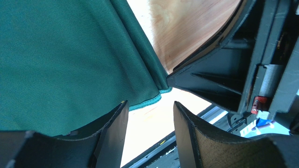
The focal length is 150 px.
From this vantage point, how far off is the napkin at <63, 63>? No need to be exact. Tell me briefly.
It's roughly 142 mm from the lens.
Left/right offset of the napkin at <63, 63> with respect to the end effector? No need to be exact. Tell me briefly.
From here, 83 mm to the left.
